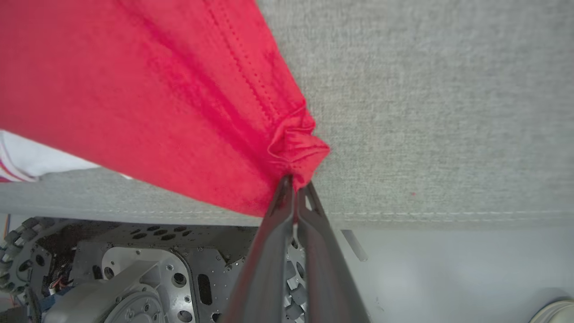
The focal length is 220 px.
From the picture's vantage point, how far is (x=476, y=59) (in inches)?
3.34

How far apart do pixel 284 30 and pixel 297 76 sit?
19 millimetres

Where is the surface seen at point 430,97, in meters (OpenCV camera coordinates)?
(0.062, -0.027, 0.092)

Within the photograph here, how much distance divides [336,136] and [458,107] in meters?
0.05

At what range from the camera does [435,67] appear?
3.47 inches

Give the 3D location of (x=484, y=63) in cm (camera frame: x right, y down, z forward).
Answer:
(8.0, -3.9, 8.5)

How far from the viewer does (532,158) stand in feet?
0.30

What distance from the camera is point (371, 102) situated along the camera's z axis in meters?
0.10

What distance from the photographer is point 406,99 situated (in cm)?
9.4

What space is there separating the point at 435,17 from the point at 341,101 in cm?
4.6

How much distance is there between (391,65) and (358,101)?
0.062ft

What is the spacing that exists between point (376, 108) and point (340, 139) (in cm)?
2.1

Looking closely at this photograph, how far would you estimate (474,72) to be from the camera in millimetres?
87

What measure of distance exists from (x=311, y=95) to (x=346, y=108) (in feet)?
0.06

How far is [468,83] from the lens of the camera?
0.289 feet

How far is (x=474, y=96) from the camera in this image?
0.293 ft

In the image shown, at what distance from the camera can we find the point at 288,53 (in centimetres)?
9.4

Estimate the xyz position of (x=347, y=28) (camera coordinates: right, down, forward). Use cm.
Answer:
(2.5, -5.3, 8.7)
